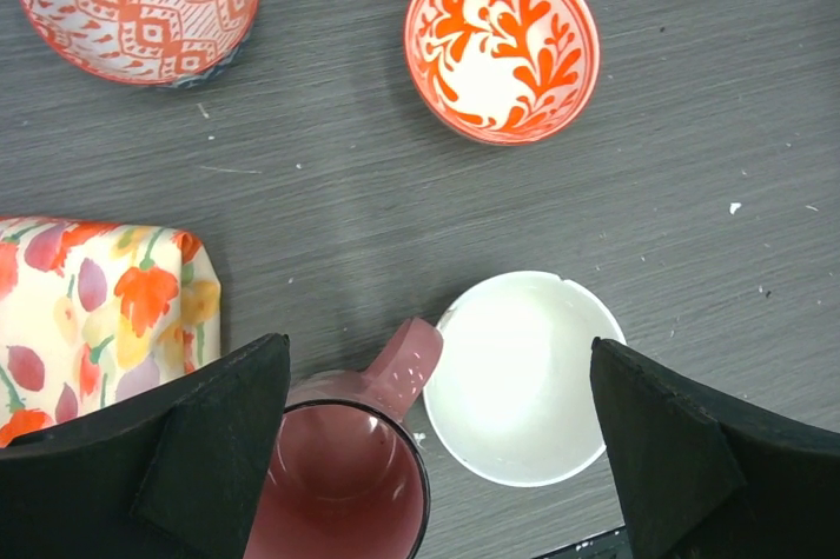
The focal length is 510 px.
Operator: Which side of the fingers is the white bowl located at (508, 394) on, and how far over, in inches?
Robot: Right 1.6 in
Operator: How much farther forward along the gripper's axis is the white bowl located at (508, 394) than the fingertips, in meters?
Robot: 0.073 m
